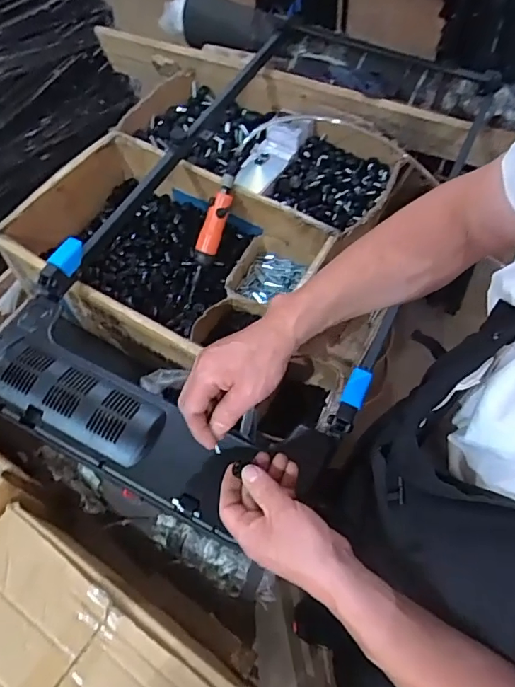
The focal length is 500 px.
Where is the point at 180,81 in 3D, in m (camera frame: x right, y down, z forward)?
(-0.185, -0.624, 1.174)

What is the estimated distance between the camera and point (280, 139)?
3.612ft

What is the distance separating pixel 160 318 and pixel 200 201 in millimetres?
258

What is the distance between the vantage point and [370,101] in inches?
41.24

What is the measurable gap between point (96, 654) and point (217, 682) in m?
0.129

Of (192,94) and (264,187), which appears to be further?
(192,94)

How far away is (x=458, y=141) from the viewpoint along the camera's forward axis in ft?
3.478

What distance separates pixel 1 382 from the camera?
2.149 feet

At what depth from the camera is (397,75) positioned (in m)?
1.066

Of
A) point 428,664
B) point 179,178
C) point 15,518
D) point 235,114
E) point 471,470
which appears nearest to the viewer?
point 471,470

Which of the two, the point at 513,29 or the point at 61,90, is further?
the point at 61,90

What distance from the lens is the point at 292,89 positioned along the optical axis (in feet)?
3.603

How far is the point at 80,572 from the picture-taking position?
0.544 m

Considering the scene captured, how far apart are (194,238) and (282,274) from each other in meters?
0.198

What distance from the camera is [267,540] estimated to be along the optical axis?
0.487 m

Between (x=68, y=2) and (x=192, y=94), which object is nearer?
(x=192, y=94)

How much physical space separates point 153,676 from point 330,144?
3.377 ft

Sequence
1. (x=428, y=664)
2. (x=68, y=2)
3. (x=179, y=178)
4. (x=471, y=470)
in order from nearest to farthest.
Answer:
(x=471, y=470)
(x=428, y=664)
(x=179, y=178)
(x=68, y=2)

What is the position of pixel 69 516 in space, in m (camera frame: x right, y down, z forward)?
(-0.261, 0.240, 0.697)

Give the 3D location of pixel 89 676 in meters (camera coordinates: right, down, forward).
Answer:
(-0.172, 0.339, 0.514)

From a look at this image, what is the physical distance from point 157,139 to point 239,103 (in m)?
0.209

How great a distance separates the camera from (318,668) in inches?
50.91

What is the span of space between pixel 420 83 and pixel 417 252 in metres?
0.743
